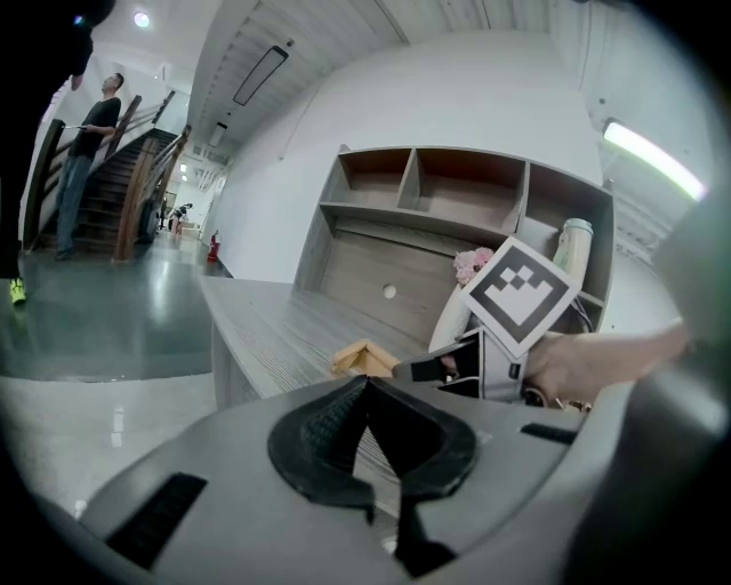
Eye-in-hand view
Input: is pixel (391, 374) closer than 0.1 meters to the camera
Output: No
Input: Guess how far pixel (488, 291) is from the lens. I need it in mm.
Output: 111 millimeters
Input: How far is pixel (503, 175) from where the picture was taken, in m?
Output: 0.346 meters
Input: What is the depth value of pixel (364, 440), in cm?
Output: 14.6 centimeters
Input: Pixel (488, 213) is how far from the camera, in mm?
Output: 418 millimeters
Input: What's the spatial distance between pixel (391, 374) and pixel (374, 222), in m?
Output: 0.530 meters
